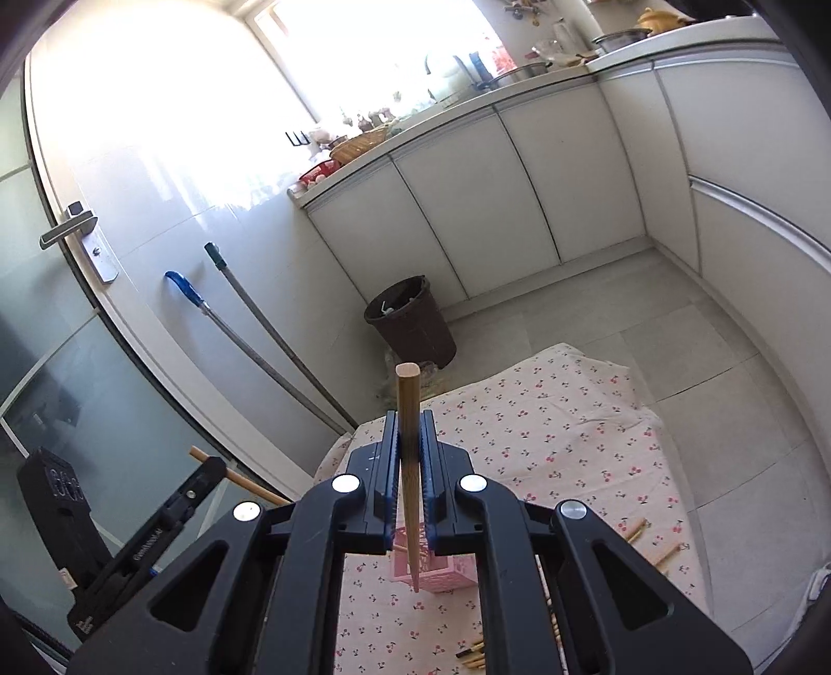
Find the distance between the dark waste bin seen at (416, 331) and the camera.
Maybe 107.1 centimetres.
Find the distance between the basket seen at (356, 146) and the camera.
Maybe 105.2 centimetres.
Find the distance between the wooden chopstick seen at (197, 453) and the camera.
Maybe 14.9 centimetres.
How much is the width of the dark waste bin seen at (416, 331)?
I'd estimate 21.5 centimetres.
